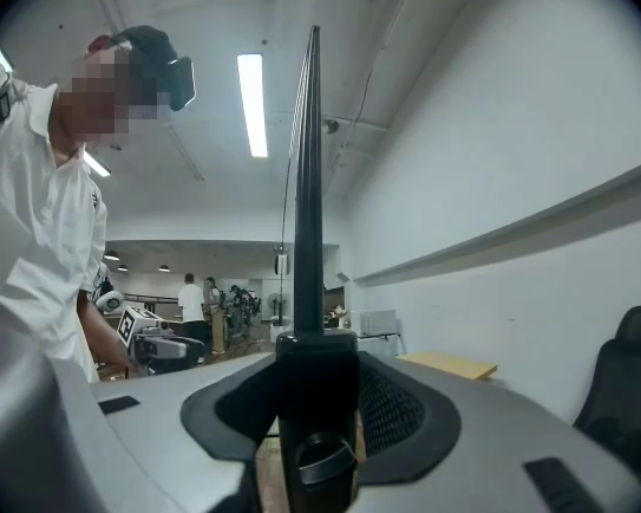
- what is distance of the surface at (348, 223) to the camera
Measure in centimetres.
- 331.1 cm
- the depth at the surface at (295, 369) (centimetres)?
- 8.6 cm
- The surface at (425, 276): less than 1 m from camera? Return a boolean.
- false
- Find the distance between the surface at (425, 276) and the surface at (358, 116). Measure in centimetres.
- 181.8 cm
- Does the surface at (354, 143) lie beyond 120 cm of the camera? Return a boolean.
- true
